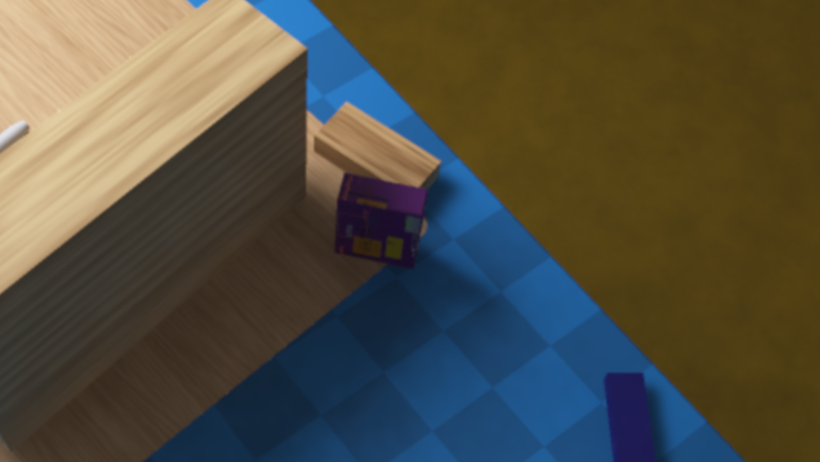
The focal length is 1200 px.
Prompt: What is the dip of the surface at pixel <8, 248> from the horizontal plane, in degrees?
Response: 0

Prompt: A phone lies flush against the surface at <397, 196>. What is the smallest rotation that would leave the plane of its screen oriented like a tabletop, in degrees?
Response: 0

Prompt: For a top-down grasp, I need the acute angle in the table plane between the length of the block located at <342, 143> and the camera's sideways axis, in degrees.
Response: 35

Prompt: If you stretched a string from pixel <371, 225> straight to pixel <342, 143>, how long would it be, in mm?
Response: 68

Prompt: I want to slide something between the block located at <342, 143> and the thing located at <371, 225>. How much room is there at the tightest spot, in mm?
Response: 18

